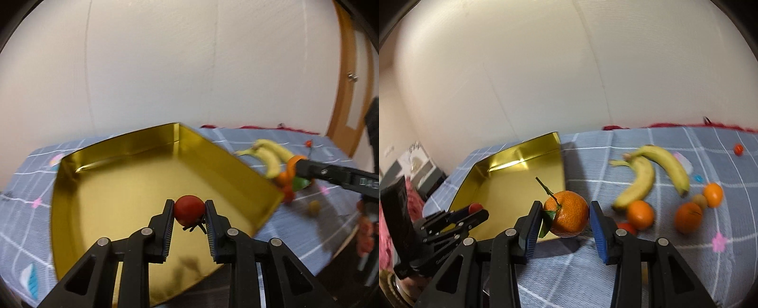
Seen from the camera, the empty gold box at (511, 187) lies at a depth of 318 mm.
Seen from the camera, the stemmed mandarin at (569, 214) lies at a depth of 107 mm.
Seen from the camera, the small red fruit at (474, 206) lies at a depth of 179 mm.
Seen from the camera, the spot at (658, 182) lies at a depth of 203 mm.
